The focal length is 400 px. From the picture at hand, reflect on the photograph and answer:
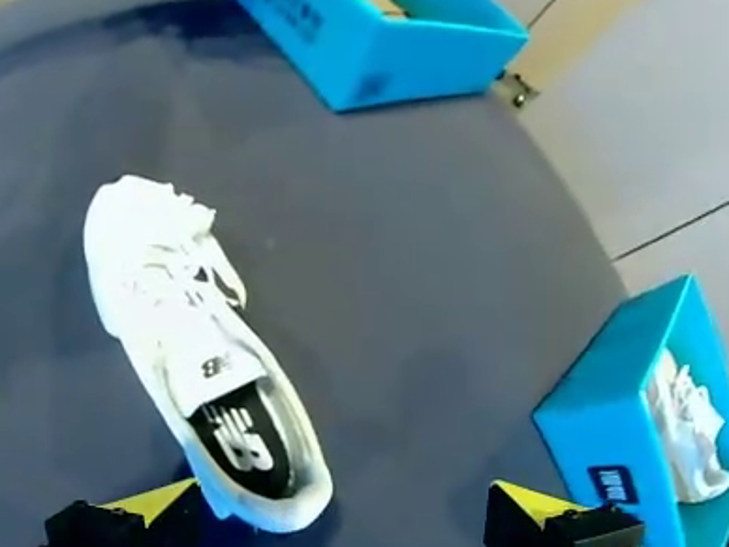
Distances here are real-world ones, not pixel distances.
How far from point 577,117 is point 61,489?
1.881 meters

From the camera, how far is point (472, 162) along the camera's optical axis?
507 millimetres

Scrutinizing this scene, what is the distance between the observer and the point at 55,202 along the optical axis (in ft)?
0.943

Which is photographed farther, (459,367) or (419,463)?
(459,367)

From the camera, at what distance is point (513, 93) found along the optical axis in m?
2.247

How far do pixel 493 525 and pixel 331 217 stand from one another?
0.326 metres

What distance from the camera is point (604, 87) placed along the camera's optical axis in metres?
1.261

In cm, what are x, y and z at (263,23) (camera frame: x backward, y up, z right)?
(-46.8, 36.1, -13.3)

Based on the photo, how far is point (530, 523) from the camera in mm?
74

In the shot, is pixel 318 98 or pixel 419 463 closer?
pixel 419 463

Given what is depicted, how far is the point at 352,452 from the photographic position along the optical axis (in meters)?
0.302

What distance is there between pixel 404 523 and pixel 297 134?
0.404 meters

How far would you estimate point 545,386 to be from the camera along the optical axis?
40.8 centimetres

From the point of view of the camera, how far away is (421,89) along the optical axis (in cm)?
49.6

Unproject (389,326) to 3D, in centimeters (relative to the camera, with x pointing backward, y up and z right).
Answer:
(-36.2, -4.8, 2.3)

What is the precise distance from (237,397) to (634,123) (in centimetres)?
168.7

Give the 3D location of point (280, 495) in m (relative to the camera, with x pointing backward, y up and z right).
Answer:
(-0.230, -0.146, -0.056)

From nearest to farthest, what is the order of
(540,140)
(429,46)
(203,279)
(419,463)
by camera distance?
(203,279) < (419,463) < (429,46) < (540,140)

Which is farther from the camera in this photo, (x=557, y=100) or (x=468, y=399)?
(x=557, y=100)

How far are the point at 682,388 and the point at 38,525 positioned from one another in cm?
73.2

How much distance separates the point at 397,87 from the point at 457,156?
0.391ft

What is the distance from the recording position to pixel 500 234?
0.472 m

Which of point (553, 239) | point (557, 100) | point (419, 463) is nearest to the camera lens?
point (419, 463)
